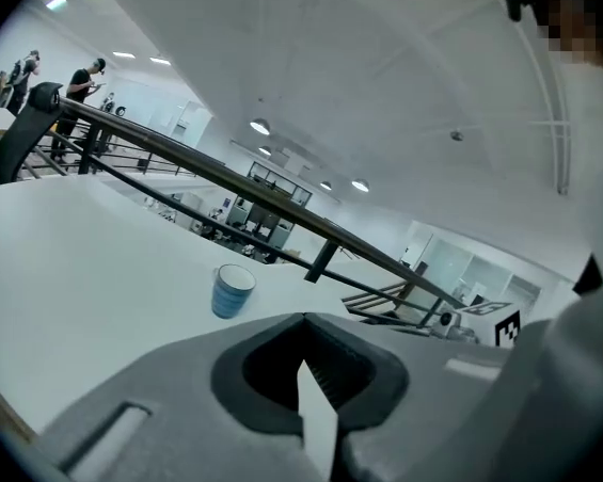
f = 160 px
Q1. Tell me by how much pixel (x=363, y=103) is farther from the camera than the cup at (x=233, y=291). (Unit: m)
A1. ~2.24 m.

